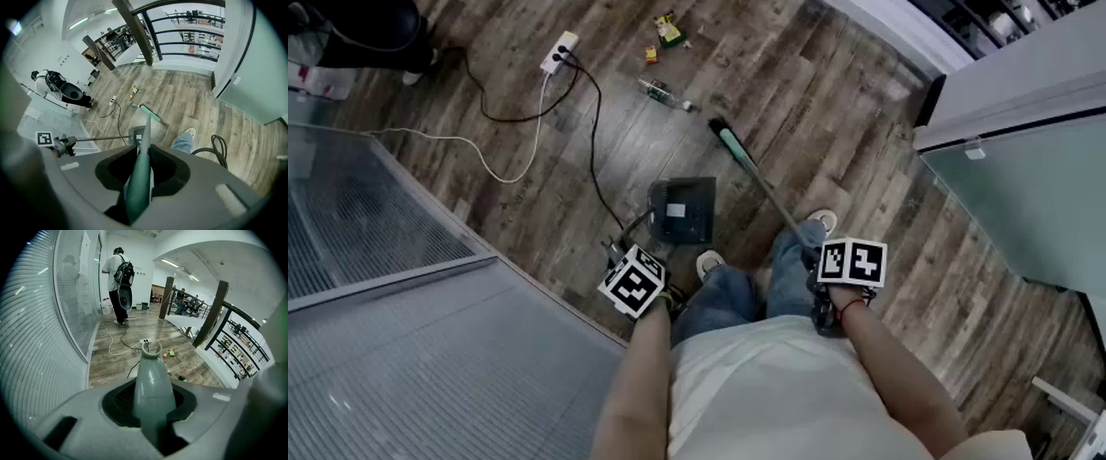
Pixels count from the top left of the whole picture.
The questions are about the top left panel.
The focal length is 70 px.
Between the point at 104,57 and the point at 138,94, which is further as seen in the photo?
the point at 104,57

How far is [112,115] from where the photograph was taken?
1176 mm

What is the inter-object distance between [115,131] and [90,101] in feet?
4.654

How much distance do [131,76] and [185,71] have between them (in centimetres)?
108.3

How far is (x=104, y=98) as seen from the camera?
151.3 cm

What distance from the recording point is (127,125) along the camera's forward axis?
38.62 inches

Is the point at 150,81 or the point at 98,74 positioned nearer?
the point at 150,81

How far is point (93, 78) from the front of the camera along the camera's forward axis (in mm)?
2438

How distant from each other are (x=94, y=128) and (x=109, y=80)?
4.610 ft

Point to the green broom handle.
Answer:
[144,146]

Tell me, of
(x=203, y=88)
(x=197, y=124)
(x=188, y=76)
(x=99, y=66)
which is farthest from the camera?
(x=99, y=66)

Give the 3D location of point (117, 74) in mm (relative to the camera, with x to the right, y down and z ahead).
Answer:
(-739, -1067, 1686)

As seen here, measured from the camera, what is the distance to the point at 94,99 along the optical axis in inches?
67.72

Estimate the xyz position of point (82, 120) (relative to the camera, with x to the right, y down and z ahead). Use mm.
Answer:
(-1880, 234, 1657)

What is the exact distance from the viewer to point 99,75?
8.104 feet

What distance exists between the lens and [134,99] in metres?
1.104

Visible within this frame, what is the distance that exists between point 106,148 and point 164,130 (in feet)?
3.223

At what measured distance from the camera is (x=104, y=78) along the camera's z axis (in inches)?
79.64
